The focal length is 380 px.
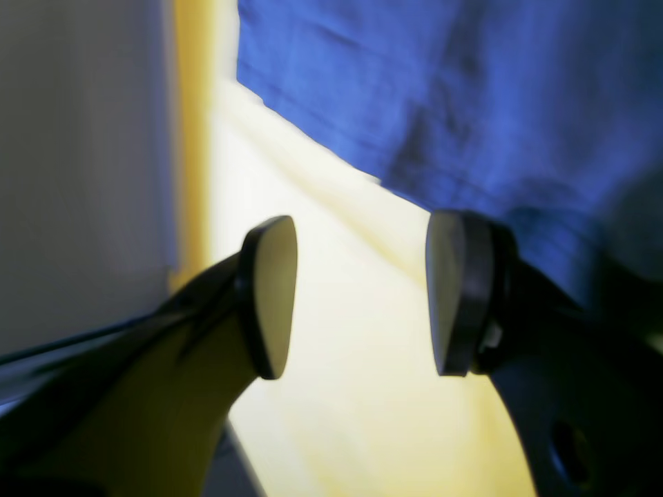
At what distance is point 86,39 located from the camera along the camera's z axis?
0.464 m

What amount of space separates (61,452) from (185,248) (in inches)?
25.99

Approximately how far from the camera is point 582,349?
0.058 meters

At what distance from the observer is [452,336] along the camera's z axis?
77 millimetres

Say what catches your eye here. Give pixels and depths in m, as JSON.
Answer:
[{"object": "shirt", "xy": [508, 104], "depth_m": 0.122}]

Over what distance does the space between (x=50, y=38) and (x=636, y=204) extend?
0.581m

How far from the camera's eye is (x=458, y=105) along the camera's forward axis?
0.457 feet

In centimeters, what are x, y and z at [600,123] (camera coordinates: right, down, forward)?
(7.7, -3.6, 10.0)

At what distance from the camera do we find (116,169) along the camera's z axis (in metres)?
0.560

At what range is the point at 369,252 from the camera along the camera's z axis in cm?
21.1

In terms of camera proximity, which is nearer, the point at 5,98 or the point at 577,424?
the point at 577,424

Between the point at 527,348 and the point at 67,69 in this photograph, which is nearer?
the point at 527,348

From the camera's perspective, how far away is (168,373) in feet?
0.223

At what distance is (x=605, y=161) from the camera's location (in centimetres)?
10.1

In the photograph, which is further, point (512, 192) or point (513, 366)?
point (512, 192)

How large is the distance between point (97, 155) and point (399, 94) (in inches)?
20.22

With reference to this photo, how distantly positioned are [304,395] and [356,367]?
4.43 inches

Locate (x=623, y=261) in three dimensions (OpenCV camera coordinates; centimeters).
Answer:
(8.8, 0.4, 10.4)
